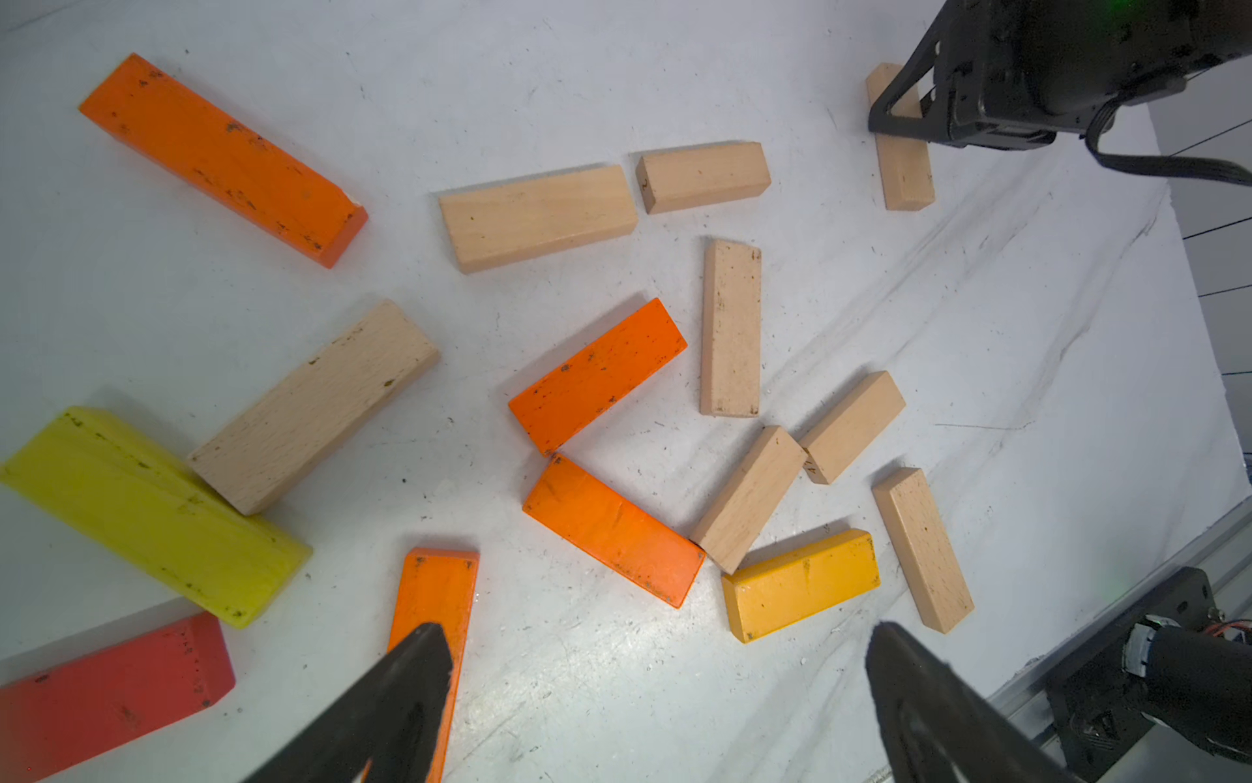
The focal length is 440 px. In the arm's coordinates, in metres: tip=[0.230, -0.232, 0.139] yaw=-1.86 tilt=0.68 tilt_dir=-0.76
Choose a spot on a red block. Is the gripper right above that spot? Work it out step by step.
Red block: pixel (124, 678)
Where the gripper would land: (559, 542)
Offset right in the picture ≈ -0.148 m
Offset up in the picture ≈ -0.033 m
Picture right, in the arm's axes = (cos(yaw), sin(yaw)) = (cos(-1.86), sin(-1.86)) = (-0.285, -0.958)
Picture up, in the arm's axes = (-sin(yaw), cos(yaw)) = (0.958, -0.285)
Move = offset right · picture right + offset up · picture up = -0.148 · (-0.285, -0.958) + (-0.033) · (0.958, -0.285) = (0.011, 0.151) m
New position = tip + move = (0.230, -0.232) + (0.011, 0.151) = (0.241, -0.081) m
Length of the move = √(0.011² + 0.151²) = 0.151 m
Lined up (within 0.02 m)? 0.151 ≥ 0.02, so no
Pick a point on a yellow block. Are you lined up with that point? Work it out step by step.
Yellow block: pixel (793, 585)
Where the gripper would land: (559, 542)
Offset right in the picture ≈ 0.121 m
Offset up in the picture ≈ -0.029 m
Picture right, in the arm's axes = (cos(yaw), sin(yaw)) = (cos(-1.86), sin(-1.86)) = (-0.285, -0.958)
Picture up, in the arm's axes = (-sin(yaw), cos(yaw)) = (0.958, -0.285)
Move = offset right · picture right + offset up · picture up = 0.121 · (-0.285, -0.958) + (-0.029) · (0.958, -0.285) = (-0.062, -0.108) m
New position = tip + move = (0.230, -0.232) + (-0.062, -0.108) = (0.168, -0.340) m
Length of the move = √((-0.062)² + (-0.108)²) = 0.125 m
Lined up (within 0.02 m)? 0.125 ≥ 0.02, so no
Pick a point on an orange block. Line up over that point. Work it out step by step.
Orange block: pixel (154, 115)
Where the gripper would land: (559, 542)
Offset right in the picture ≈ -0.155 m
Offset up in the picture ≈ 0.156 m
Picture right, in the arm's axes = (cos(yaw), sin(yaw)) = (cos(-1.86), sin(-1.86)) = (-0.285, -0.958)
Picture up, in the arm's axes = (-sin(yaw), cos(yaw)) = (0.958, -0.285)
Move = offset right · picture right + offset up · picture up = -0.155 · (-0.285, -0.958) + 0.156 · (0.958, -0.285) = (0.194, 0.104) m
New position = tip + move = (0.230, -0.232) + (0.194, 0.104) = (0.424, -0.128) m
Length of the move = √(0.194² + 0.104²) = 0.220 m
Lined up before the move (within 0.02 m)? 0.220 ≥ 0.02, so no
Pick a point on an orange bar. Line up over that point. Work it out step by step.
Orange bar: pixel (589, 384)
Where the gripper would land: (559, 542)
Offset right in the picture ≈ 0.012 m
Offset up in the picture ≈ 0.067 m
Picture right, in the arm's axes = (cos(yaw), sin(yaw)) = (cos(-1.86), sin(-1.86)) = (-0.285, -0.958)
Picture up, in the arm's axes = (-sin(yaw), cos(yaw)) = (0.958, -0.285)
Move = offset right · picture right + offset up · picture up = 0.012 · (-0.285, -0.958) + 0.067 · (0.958, -0.285) = (0.061, -0.031) m
New position = tip + move = (0.230, -0.232) + (0.061, -0.031) = (0.291, -0.263) m
Length of the move = √(0.061² + (-0.031)²) = 0.068 m
Lined up before the move (within 0.02 m)? 0.068 ≥ 0.02, so no
